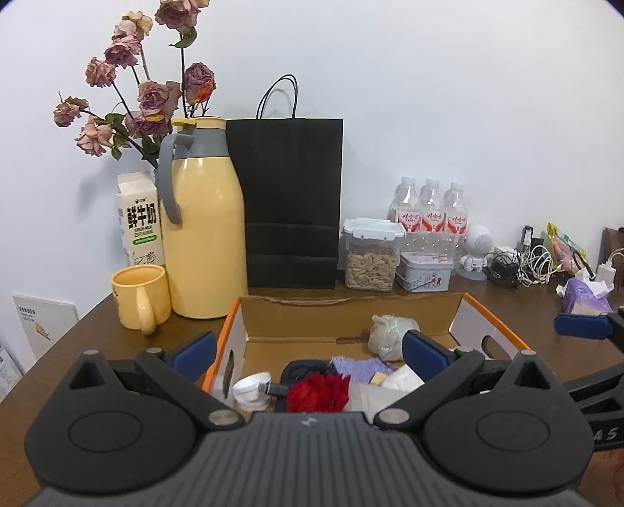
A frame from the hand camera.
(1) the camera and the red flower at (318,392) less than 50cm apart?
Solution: Yep.
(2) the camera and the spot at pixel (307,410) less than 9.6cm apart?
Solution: Nope.
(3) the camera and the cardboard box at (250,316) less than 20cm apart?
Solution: Nope.
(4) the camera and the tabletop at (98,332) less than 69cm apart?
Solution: Yep.
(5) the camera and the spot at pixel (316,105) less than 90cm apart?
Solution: Yep.
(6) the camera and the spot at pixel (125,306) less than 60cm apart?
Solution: Yep.
